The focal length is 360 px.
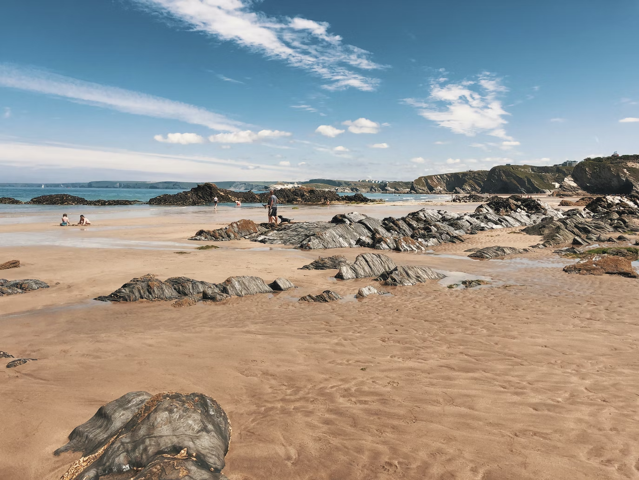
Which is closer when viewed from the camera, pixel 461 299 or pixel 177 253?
pixel 461 299

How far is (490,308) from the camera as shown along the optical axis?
9.55 m

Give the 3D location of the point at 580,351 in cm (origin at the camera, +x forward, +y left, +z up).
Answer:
(690, -504, -214)

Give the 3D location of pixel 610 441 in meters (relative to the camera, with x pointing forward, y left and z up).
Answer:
(4.30, -3.50, -2.42)

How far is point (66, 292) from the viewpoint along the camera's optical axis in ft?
34.8

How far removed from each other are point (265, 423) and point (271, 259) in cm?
1207

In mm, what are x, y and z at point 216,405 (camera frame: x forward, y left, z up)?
(4395, 1271, -2028)

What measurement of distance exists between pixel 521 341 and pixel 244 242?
1712 centimetres

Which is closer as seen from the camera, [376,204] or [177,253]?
[177,253]

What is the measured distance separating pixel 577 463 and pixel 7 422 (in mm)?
6712

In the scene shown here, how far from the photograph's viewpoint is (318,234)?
20.5 m

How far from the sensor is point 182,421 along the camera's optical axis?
3.67 metres

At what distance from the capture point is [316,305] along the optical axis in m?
9.80

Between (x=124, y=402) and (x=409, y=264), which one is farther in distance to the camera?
(x=409, y=264)

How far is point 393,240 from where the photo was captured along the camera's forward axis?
789 inches

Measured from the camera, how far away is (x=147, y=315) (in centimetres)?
887

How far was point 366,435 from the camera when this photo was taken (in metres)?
4.41

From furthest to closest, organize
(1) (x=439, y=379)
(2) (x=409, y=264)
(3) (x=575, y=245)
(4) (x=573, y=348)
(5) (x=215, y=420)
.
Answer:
(3) (x=575, y=245)
(2) (x=409, y=264)
(4) (x=573, y=348)
(1) (x=439, y=379)
(5) (x=215, y=420)

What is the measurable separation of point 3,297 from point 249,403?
9.16 m

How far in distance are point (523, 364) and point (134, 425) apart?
6.16 m

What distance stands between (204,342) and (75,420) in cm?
281

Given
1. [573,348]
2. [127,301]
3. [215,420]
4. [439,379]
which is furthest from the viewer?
[127,301]

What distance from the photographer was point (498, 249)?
1827 centimetres
